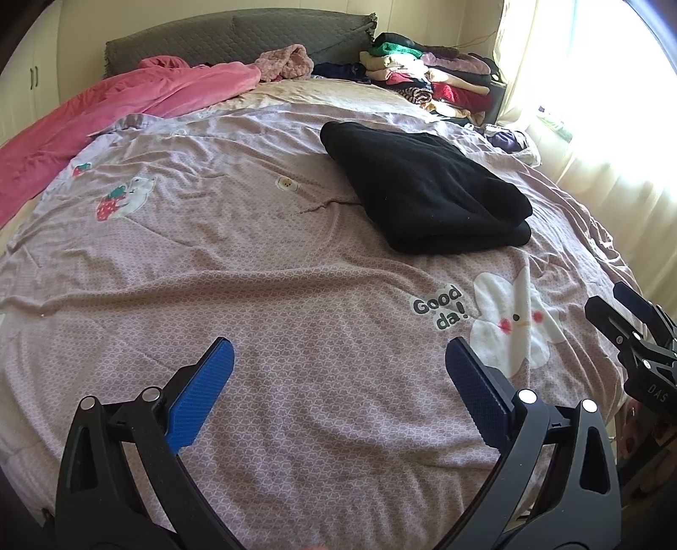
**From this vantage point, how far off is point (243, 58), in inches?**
Around 51.8in.

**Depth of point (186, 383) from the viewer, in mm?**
Around 70mm.

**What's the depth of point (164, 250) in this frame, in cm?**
Around 19.3cm.

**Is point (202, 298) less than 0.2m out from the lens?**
Yep.

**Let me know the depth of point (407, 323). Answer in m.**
Around 0.171m.

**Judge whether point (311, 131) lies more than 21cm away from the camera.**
Yep.

